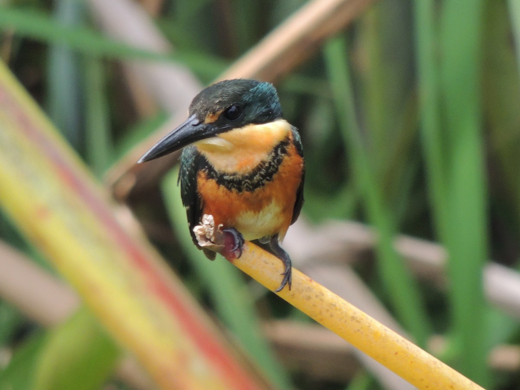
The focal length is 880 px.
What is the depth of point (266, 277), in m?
0.24
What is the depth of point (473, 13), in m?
0.41
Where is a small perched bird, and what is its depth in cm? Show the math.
Location: (240, 164)
Endpoints: (213, 85), (281, 289)
Size in pixels = √((281 - 213)² + (289 - 85)²) = 215 px
True size ≈ 7.3 cm
Depth = focal length × true size / size in pixels = 880 × 7.3 / 215 = 29.9 cm
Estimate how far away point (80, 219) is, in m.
0.30
